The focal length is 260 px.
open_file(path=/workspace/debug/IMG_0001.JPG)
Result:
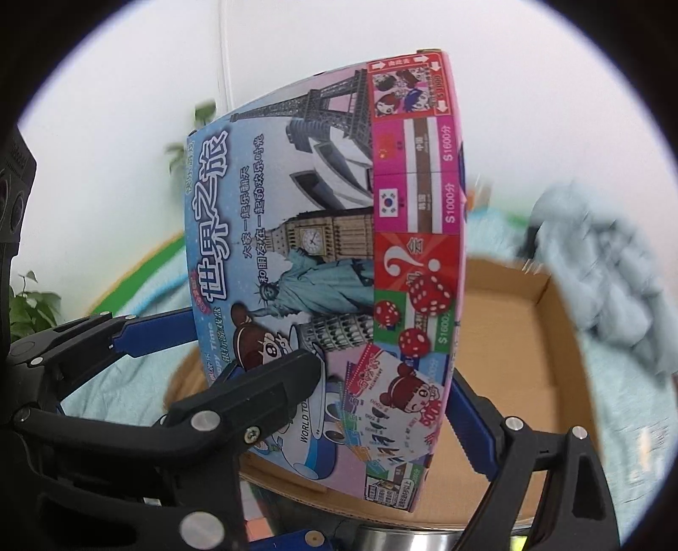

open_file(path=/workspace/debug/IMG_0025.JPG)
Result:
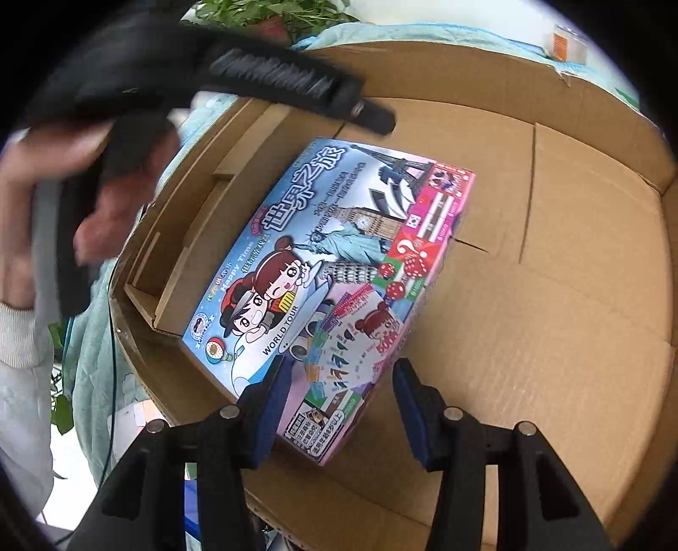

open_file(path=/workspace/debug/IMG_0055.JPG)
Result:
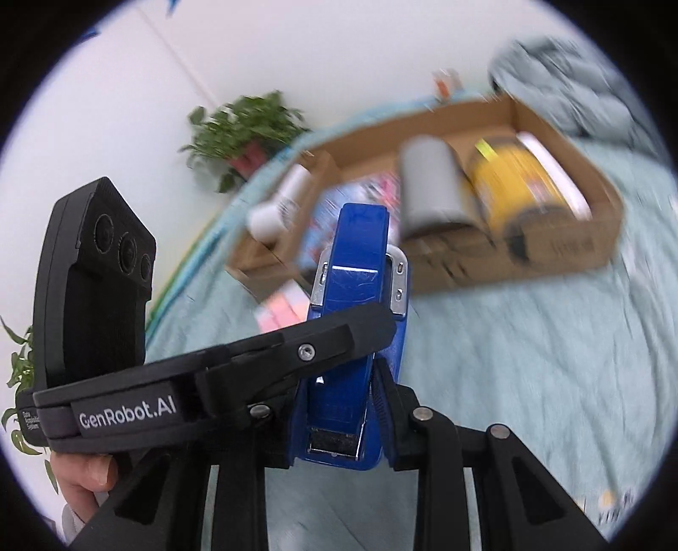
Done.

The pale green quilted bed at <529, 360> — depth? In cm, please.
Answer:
16.4 centimetres
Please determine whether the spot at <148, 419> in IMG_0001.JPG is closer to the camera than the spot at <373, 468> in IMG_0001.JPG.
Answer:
no
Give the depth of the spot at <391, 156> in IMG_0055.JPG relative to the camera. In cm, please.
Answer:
47.7 centimetres
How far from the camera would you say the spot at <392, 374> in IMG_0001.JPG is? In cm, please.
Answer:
8.5 centimetres
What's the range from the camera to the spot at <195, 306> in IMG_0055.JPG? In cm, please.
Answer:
50.1 centimetres
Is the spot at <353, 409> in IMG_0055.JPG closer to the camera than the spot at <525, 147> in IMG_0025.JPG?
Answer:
yes
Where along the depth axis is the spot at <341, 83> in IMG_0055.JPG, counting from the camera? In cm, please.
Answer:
75.8 centimetres
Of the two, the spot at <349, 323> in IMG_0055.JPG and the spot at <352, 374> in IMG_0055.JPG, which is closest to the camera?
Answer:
the spot at <349, 323> in IMG_0055.JPG
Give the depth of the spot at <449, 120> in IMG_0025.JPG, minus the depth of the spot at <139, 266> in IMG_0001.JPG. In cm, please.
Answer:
-43.5 centimetres
